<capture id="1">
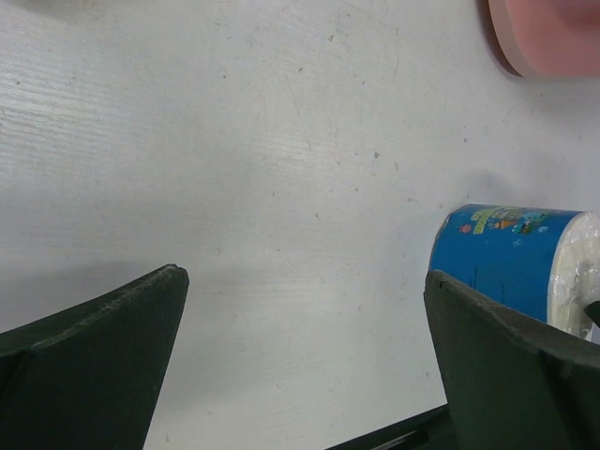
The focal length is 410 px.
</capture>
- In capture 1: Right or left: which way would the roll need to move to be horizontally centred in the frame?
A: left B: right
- A: left
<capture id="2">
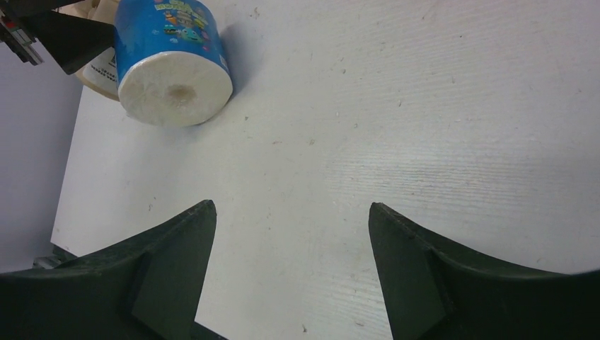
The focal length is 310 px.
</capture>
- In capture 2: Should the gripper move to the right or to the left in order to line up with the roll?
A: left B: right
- A: left
